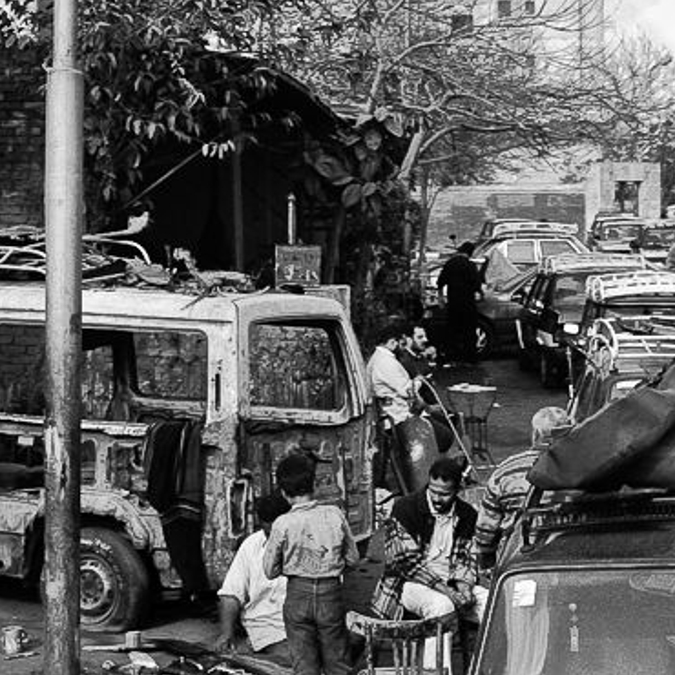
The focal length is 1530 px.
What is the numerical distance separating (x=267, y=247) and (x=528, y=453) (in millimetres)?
11070

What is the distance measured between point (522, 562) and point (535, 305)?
1546 centimetres

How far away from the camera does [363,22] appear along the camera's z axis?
18630mm

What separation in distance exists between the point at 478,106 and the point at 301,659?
551 inches

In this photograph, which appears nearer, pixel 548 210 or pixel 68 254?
pixel 68 254

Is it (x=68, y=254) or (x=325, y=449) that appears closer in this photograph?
(x=68, y=254)

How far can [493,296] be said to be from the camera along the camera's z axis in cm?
2384

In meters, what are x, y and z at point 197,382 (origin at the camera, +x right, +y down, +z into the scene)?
(-1.18, 0.38, 12.97)

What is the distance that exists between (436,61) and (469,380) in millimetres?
4235

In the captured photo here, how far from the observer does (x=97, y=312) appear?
8887mm

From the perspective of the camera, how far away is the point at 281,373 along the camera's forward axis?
1259 cm

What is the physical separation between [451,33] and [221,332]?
11.3m

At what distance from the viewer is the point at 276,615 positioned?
8.18m

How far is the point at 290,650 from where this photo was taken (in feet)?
23.5

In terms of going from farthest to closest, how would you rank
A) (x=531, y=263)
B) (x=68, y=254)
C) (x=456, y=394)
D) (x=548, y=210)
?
(x=548, y=210) → (x=531, y=263) → (x=456, y=394) → (x=68, y=254)

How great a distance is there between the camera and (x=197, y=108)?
1354 centimetres

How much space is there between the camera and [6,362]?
10.2 meters

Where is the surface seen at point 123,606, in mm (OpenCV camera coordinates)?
(-1216, 1526, 8716)

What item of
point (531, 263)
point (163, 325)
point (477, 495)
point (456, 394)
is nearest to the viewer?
point (163, 325)

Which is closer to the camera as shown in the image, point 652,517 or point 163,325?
point 652,517

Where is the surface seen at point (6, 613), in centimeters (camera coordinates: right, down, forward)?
(-198, 165, 918)

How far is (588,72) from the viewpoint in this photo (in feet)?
70.9

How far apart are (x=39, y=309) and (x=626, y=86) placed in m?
16.9
